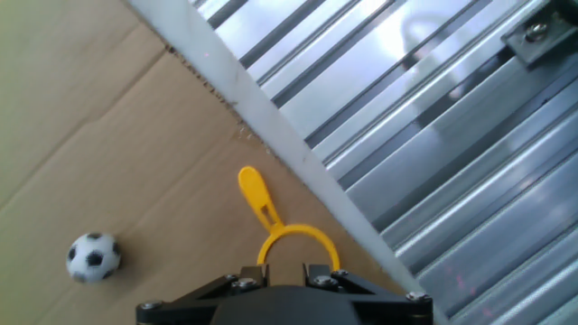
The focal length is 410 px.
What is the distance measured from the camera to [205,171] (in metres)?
0.308

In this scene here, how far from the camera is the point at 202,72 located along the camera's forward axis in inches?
12.42

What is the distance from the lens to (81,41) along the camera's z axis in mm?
320

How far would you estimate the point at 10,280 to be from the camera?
32.7cm

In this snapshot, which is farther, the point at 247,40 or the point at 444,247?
the point at 247,40

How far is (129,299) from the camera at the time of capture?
313mm

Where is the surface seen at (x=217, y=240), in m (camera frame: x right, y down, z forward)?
(-0.056, 0.061, 0.306)

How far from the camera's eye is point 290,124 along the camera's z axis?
0.309 meters

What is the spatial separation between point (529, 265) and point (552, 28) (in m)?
0.163

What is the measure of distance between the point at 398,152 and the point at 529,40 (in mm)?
116

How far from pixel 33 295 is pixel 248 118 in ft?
0.725

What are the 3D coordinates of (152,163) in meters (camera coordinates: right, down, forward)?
(-0.107, 0.004, 0.313)

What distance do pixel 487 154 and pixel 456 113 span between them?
0.119 ft

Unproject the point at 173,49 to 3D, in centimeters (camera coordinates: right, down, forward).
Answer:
(-9.1, -8.4, 31.5)

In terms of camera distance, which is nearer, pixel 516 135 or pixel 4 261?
pixel 516 135

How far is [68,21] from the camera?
32.2cm

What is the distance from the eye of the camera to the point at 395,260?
0.970 feet

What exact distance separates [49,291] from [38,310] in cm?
1.8

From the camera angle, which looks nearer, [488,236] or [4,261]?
[488,236]

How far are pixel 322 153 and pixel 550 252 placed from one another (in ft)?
0.565

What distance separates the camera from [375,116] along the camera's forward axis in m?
0.301
